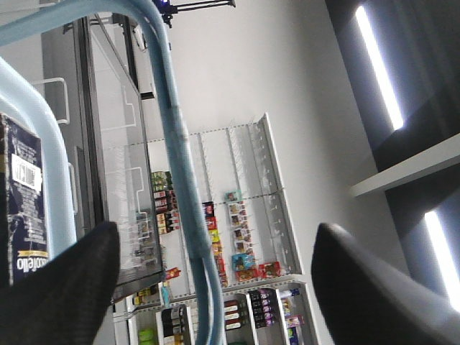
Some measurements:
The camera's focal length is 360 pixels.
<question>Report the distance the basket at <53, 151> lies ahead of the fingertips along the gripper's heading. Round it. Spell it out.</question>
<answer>Sixteen centimetres.</answer>
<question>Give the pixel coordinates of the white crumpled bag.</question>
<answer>Not visible.</answer>
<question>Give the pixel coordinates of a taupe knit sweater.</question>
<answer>No taupe knit sweater in view.</answer>
